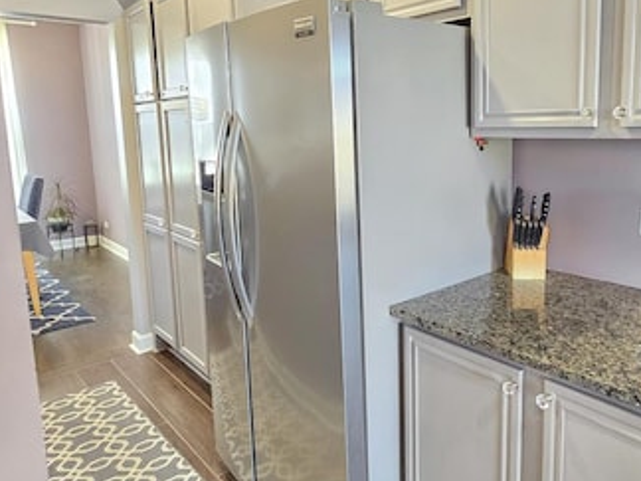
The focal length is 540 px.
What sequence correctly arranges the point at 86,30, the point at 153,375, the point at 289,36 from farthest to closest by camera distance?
the point at 86,30, the point at 153,375, the point at 289,36

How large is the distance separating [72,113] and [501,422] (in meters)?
6.99

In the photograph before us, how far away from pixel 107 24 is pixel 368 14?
2.48 m

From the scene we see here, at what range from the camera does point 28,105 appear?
6746 mm

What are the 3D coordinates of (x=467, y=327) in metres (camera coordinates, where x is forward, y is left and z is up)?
(1.49, -0.42, -0.24)

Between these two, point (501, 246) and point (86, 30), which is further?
point (86, 30)

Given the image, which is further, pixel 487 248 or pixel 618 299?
pixel 487 248

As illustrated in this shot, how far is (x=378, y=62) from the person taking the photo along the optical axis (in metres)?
1.53

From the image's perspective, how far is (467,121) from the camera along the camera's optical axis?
179 centimetres

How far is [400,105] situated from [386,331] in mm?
698

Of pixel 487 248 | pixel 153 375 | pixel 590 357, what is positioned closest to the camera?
pixel 590 357

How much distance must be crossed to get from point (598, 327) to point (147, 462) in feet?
6.93

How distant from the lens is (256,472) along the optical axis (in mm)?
2211

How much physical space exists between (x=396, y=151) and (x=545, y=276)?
2.44 ft

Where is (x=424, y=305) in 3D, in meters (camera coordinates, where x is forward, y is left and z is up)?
(1.69, -0.34, -0.20)

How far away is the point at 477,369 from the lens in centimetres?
146

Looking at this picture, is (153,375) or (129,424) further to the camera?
(153,375)

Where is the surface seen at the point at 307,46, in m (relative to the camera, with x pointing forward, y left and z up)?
(1.51, 0.03, 0.55)

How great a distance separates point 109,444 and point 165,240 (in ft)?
3.66

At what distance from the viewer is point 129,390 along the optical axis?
11.0ft

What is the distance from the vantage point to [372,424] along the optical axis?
5.68 feet

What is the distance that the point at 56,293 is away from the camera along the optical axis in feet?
17.4

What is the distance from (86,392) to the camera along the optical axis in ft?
11.0
